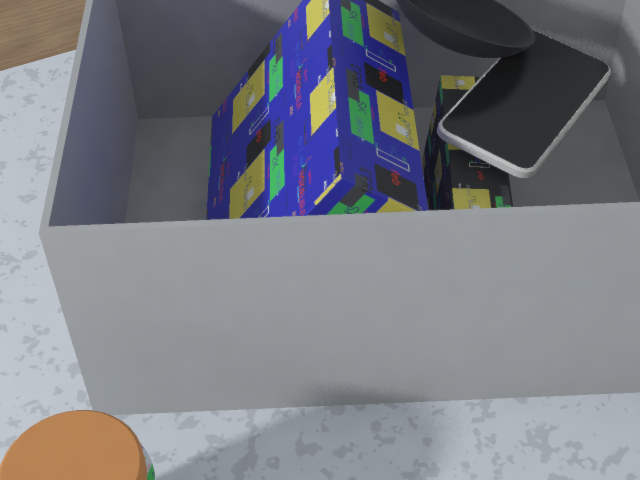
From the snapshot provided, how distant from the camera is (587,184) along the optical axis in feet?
2.73

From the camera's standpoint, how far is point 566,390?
696 mm

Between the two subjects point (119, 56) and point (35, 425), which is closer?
point (35, 425)

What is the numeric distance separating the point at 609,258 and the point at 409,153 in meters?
0.14

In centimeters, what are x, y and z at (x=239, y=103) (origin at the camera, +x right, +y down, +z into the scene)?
(-6.0, -10.1, 79.9)

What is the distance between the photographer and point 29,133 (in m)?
0.90

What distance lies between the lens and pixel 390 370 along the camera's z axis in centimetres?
67.4

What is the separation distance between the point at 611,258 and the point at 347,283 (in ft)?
0.49

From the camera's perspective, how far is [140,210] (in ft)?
2.71

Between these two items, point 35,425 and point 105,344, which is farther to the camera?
point 105,344

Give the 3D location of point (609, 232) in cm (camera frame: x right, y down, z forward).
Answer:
(15.9, -0.4, 59.1)

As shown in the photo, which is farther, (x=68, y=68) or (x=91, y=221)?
(x=68, y=68)

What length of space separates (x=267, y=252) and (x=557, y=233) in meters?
0.16

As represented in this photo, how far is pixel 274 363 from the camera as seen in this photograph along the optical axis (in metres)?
0.67

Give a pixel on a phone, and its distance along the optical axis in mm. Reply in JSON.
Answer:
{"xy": [524, 105], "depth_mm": 715}

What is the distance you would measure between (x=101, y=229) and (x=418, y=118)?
0.39 m

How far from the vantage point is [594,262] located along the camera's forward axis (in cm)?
60.8

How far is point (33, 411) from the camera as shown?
702 mm
